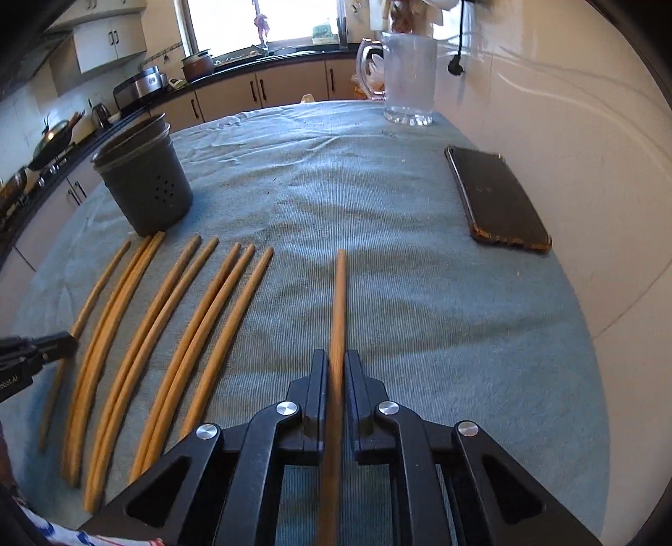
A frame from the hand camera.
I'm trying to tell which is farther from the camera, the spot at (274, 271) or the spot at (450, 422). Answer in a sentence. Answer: The farther one is the spot at (274, 271).
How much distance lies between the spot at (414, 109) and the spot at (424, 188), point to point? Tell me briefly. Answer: Looks like 20.4cm.
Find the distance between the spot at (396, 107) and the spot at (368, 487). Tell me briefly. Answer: approx 43.6cm
